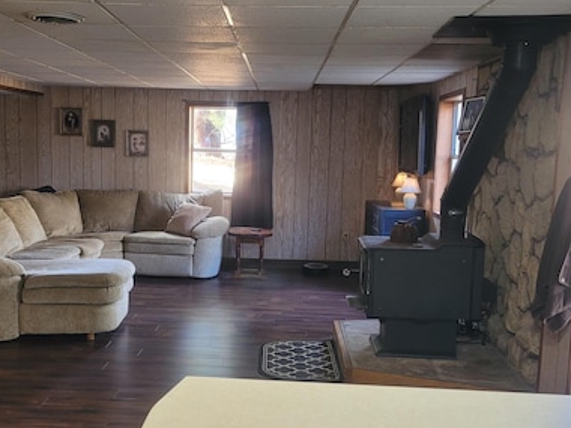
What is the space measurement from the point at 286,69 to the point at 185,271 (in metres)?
2.52

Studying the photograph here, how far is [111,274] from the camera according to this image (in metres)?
4.78

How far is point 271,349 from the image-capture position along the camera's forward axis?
15.7ft

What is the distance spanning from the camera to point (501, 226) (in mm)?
4558

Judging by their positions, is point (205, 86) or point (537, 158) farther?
point (205, 86)

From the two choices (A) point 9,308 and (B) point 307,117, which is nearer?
(A) point 9,308

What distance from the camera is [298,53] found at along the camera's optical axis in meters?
4.80

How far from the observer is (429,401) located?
1.48 meters

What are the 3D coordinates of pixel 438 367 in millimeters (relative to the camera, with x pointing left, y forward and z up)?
(-893, 3991, -907)

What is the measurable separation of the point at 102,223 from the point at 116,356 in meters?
3.35

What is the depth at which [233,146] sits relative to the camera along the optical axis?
8.10 metres

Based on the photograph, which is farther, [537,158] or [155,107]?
[155,107]

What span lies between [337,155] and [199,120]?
1.73m

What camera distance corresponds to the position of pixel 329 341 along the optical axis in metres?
5.04

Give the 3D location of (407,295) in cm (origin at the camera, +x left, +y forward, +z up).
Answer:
(-73, 408, -49)

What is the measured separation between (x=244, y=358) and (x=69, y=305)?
1.35 metres

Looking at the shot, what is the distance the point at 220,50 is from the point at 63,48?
112cm

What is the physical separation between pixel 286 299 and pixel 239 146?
91.4 inches

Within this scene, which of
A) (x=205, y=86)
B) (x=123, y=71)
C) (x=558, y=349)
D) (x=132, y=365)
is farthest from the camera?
(x=205, y=86)

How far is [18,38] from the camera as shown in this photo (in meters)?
4.19

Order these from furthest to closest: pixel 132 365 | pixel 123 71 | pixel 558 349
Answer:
pixel 123 71
pixel 132 365
pixel 558 349

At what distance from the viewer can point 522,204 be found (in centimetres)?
417

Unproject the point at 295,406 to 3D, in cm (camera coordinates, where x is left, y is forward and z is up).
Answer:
(-2, 141, -41)
